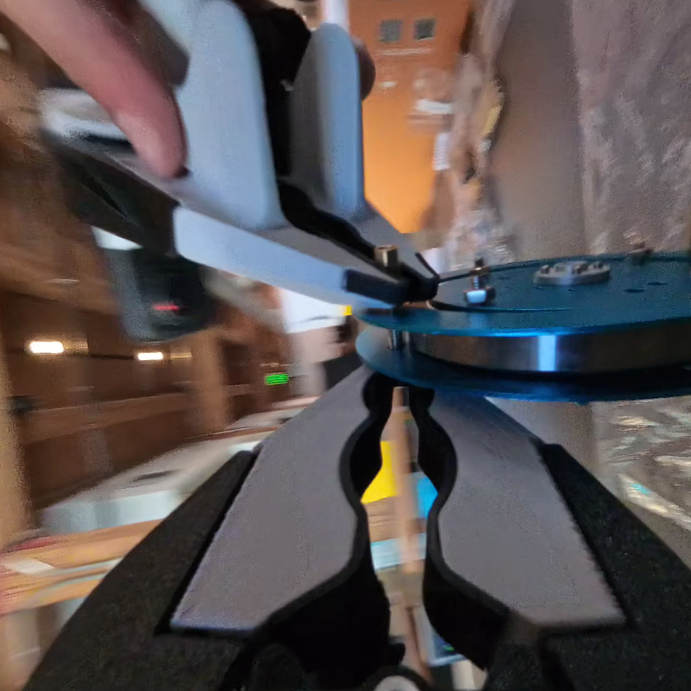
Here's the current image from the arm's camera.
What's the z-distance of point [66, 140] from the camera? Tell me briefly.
About 0.16 m.
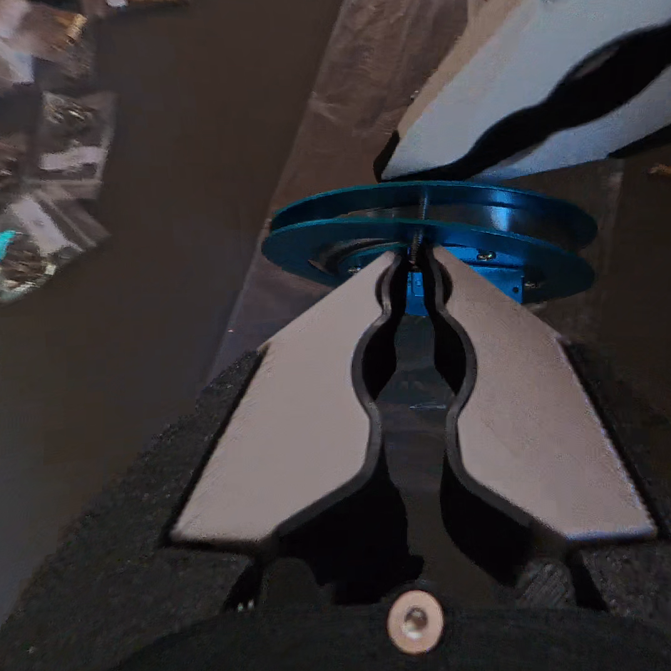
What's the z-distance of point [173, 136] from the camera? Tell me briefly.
About 0.28 m.
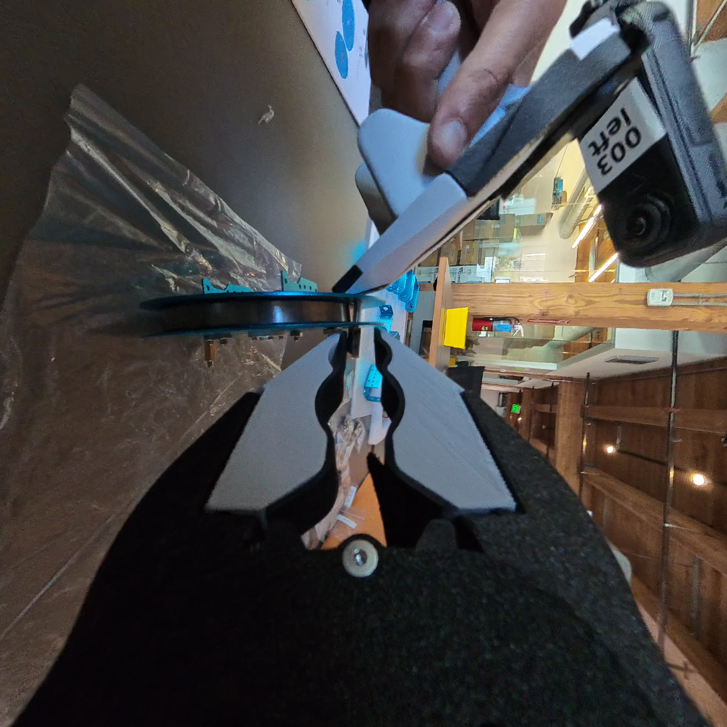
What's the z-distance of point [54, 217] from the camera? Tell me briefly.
About 0.12 m.
